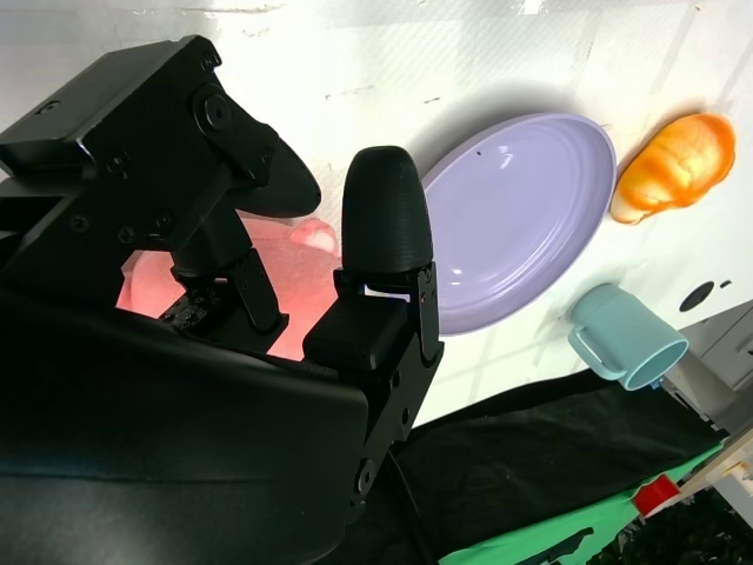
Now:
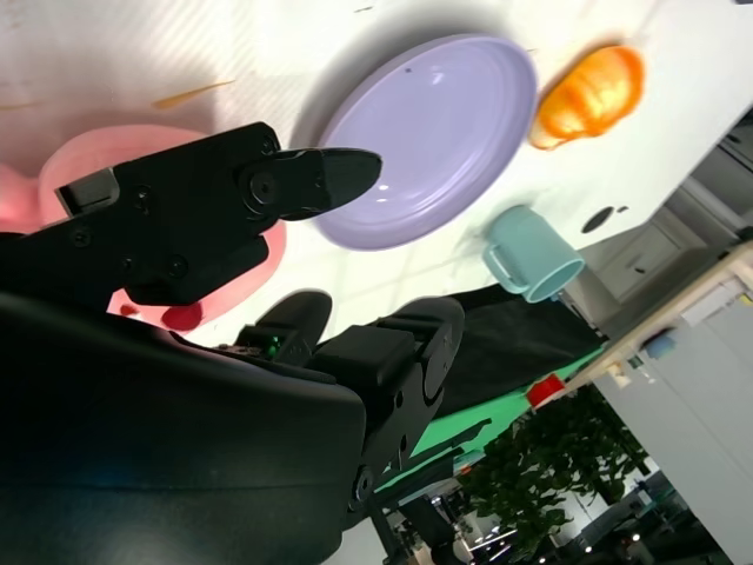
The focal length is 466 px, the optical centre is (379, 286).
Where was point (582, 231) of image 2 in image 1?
[681, 309]
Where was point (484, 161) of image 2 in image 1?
[563, 239]
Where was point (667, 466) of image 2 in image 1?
out of view
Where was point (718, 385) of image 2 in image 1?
out of view
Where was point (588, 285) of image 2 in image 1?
[692, 371]
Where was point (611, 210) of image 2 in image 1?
[711, 285]
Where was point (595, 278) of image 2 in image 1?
[700, 363]
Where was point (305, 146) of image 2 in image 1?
hidden
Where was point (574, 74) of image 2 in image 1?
[654, 145]
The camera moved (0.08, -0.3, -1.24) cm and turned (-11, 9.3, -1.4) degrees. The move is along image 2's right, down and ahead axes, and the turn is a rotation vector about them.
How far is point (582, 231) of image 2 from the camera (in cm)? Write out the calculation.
In image 1: (681, 309)
Lens distortion: small
Without the rotation = (681, 309) rotated by (11, -9.3, 1.4) degrees = (585, 227)
Disparity in y = 227 - 231 = -4 px, too small to triangulate
Depth ≈ 72.7 cm
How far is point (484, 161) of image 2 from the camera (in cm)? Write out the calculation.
In image 1: (563, 239)
Lens distortion: small
Without the rotation = (563, 239) rotated by (11, -9.3, 1.4) degrees = (487, 154)
Disparity in y = 154 - 161 = -7 px, too small to triangulate
Depth ≈ 41.5 cm
